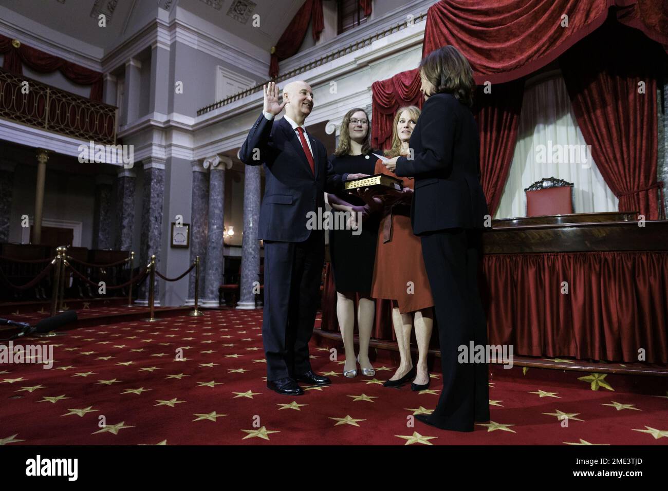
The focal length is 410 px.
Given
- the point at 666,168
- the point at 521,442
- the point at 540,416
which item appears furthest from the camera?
the point at 666,168

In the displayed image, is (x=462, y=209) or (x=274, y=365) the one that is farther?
(x=274, y=365)

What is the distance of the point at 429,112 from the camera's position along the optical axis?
1.79m

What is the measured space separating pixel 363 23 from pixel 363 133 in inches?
382

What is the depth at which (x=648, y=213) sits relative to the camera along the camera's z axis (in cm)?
446

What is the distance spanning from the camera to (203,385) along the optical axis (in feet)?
8.18

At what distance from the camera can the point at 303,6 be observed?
482 inches

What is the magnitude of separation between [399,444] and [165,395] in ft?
4.57

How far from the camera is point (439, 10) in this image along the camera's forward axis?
5336 millimetres

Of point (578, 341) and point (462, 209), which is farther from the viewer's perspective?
point (578, 341)

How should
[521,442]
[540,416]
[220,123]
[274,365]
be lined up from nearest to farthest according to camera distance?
[521,442] → [540,416] → [274,365] → [220,123]

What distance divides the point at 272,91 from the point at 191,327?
4.47 metres

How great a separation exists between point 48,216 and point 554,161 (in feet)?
45.1

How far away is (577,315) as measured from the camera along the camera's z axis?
2.72m

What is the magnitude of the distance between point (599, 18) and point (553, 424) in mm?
3848

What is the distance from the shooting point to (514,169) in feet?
20.5

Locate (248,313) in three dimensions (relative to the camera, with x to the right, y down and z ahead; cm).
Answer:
(-177, 140, 848)

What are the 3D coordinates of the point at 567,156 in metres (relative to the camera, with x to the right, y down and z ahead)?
(3.28, -1.25, 5.77)

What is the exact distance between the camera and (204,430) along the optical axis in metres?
1.70

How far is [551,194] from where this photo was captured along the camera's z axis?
5.76 meters

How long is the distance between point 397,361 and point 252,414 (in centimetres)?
157

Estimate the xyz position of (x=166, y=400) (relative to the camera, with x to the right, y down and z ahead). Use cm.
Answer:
(-88, 82, 215)

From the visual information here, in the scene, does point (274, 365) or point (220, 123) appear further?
point (220, 123)
